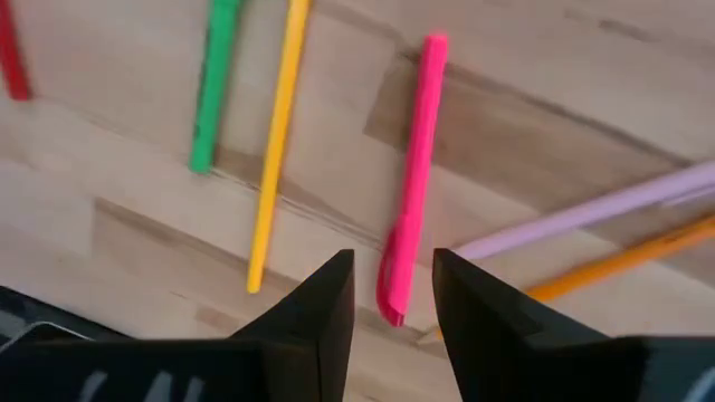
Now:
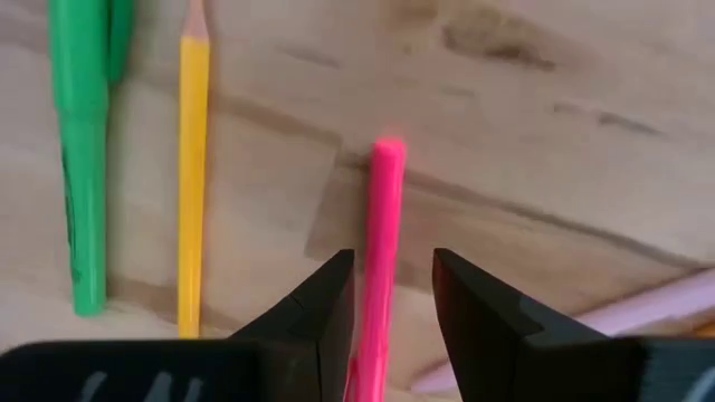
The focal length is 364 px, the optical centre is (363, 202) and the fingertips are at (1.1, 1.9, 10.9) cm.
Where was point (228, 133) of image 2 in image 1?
[319, 27]
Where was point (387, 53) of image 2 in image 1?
out of view
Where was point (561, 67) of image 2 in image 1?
out of view
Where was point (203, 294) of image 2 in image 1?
[283, 168]
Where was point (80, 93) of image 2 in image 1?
out of view
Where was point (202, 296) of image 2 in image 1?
[282, 168]
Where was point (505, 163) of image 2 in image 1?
[525, 60]
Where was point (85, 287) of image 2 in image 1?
[201, 147]
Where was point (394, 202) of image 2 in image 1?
[435, 93]
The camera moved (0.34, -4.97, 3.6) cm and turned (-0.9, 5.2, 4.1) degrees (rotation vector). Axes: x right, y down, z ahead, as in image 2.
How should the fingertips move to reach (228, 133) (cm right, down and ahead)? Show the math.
Same point in image 1: (319, 27)
Lens distortion: small
Without the rotation = (319, 27) rotated by (0.9, -5.2, -4.1) degrees = (272, 22)
Parallax in y = 22 - 133 = -111 px
Pixels from centre = 22 - 202 = -180 px
Depth = (focal length * move down - pixels from centre * move ahead) / parallax = (364 * (-4.97) - (-180) * 3.6) / (-111) = (-1809.08 - (-648)) / (-111) = -1161.08 / (-111) = 10.5 cm
Right of the camera = (x - centre x) * depth / focal length = (228 - 363) * 10.5 / 364 = -3.9 cm
Down from the camera = (y - centre y) * depth / focal length = (133 - 202) * 10.5 / 364 = -2.0 cm
From the fingertips = (right, down, depth) - fingertips = (-3.9, -2.0, 10.5) - (1.1, 1.9, 10.9) = (-5.0, -3.9, -0.4) cm
If I closed now, would that point be between the fingertips? no
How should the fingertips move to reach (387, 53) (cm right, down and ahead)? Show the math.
Same point in image 1: out of view, so can't triangulate
Depth by eye ≈ 9.4 cm
Right of the camera = (x - centre x) * depth / focal length = (387 - 363) * 9.4 / 364 = 0.6 cm
Down from the camera = (y - centre y) * depth / focal length = (53 - 202) * 9.4 / 364 = -3.8 cm
From the fingertips = (right, down, depth) - fingertips = (0.6, -3.8, 9.4) - (1.1, 1.9, 10.9) = (-0.5, -5.7, -1.5) cm
If I closed now, would that point be between the fingertips? no
